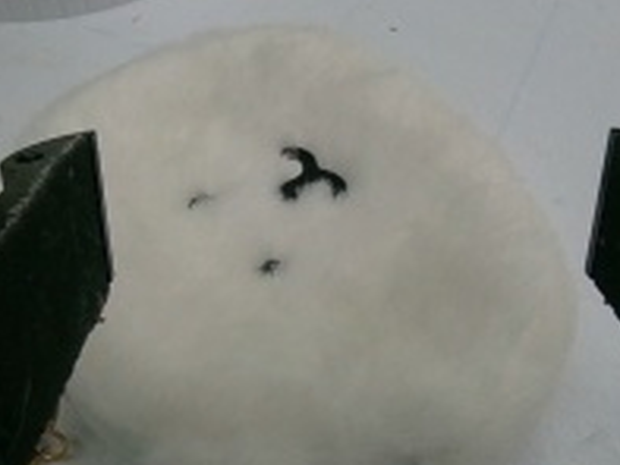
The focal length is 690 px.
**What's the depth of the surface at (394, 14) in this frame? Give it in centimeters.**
Depth: 26.5 centimeters.

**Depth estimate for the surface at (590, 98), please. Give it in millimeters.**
Somewhere near 235 millimeters.

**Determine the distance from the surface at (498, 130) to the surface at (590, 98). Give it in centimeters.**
Around 3.7 centimeters.

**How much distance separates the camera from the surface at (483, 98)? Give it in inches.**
About 9.2 inches from the camera.

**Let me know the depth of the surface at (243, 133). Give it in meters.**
The camera is 0.189 meters from the surface at (243, 133).

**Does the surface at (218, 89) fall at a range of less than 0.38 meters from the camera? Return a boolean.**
true

